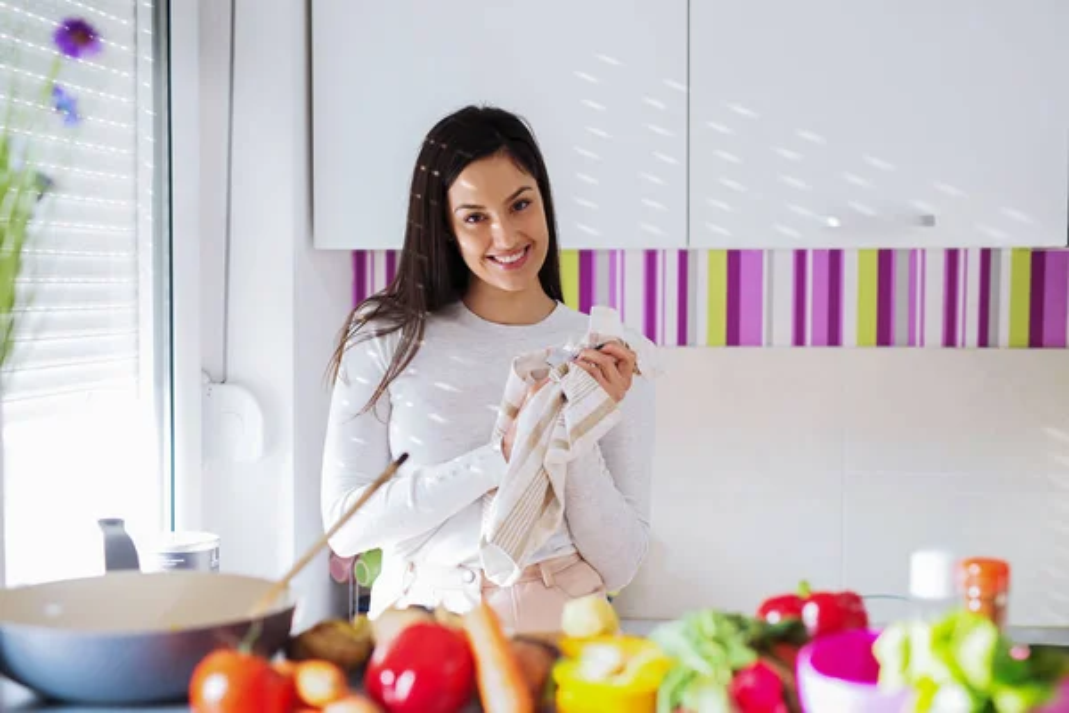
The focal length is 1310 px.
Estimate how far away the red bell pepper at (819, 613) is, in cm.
110.0
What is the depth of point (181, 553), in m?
2.082
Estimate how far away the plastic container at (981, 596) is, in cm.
97.8
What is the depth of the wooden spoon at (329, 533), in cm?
113.8
